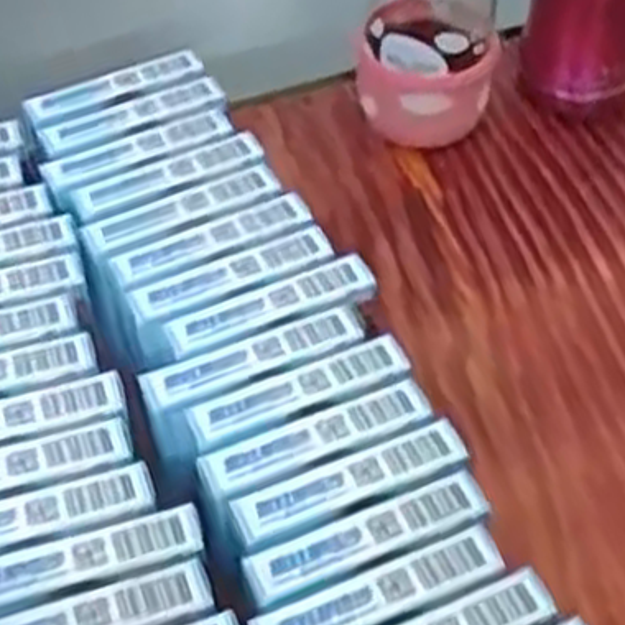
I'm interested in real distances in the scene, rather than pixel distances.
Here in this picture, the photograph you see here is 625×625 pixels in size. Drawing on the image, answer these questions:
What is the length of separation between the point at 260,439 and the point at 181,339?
64 mm

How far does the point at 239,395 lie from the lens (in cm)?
48.4

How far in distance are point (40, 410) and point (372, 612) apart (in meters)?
0.16

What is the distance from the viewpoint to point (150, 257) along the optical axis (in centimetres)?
54.2

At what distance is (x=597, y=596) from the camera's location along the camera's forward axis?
0.50m

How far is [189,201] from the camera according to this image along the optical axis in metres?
0.56

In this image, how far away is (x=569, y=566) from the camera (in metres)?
0.51

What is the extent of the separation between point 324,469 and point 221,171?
178 millimetres

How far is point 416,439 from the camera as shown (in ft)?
1.53

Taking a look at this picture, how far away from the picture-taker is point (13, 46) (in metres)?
1.00

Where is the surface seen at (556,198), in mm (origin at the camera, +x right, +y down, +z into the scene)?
(134, -63, 662)

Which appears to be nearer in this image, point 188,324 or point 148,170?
point 188,324

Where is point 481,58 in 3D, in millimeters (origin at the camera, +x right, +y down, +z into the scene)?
(89, -133, 641)

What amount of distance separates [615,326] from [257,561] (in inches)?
9.85

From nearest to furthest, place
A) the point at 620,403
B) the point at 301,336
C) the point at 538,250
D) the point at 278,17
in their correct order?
1. the point at 301,336
2. the point at 620,403
3. the point at 538,250
4. the point at 278,17

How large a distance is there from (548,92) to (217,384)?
31.5cm

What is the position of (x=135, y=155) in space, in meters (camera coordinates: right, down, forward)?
(-0.083, -0.074, 0.589)

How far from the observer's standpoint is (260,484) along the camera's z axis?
45.5 centimetres

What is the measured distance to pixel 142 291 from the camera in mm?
528

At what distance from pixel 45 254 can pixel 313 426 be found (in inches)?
6.07

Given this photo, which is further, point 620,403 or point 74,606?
point 620,403

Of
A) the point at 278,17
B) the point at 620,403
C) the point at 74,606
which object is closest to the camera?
the point at 74,606

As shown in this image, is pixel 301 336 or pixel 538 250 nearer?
pixel 301 336
